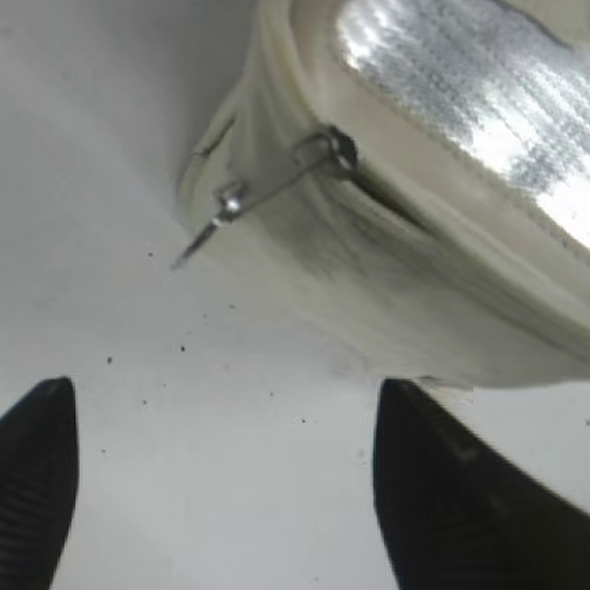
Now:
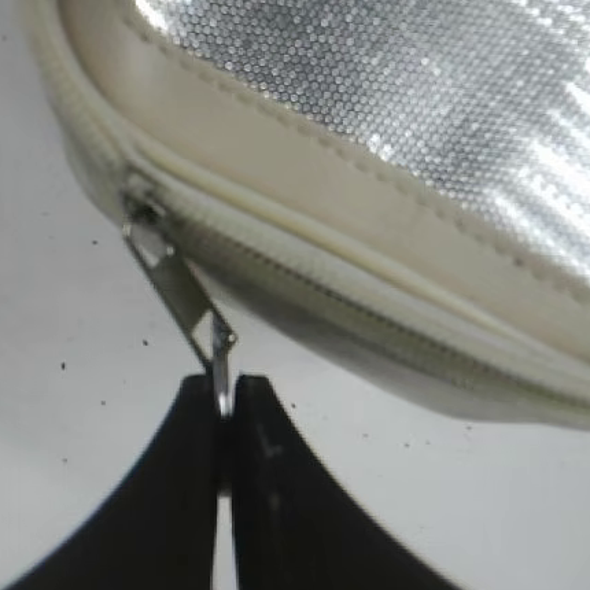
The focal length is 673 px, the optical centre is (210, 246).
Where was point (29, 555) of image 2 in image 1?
hidden
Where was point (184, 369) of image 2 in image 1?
[212, 379]
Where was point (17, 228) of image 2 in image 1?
[84, 236]
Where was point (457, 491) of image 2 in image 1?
hidden
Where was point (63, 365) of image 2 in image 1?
[110, 359]
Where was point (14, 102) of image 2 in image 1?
[97, 131]
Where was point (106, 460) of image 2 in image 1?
[135, 454]
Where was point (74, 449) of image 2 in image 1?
[108, 440]
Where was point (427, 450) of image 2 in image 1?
hidden
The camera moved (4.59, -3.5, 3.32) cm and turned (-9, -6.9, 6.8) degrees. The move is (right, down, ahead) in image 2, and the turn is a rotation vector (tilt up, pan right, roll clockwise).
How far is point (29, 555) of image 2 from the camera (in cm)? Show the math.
In image 1: hidden, so can't triangulate
Depth by eye ≈ 23.1 cm
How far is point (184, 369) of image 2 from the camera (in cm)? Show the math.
In image 1: (212, 379)
Lens distortion: small
Corrected for the turn = (212, 379) rotated by (9, 6.9, -6.8) degrees = (302, 266)
Parallax in x = 302 − 184 = 118 px
Pixels from centre = 302 − 210 = 92 px
Depth = (focal length × move right − pixels from centre × move ahead) ÷ parallax = (673 × 4.59 − 92 × 3.32) ÷ 118 = (3089.07 − 305.44) ÷ 118 = 2783.63 ÷ 118 = 23.6 cm
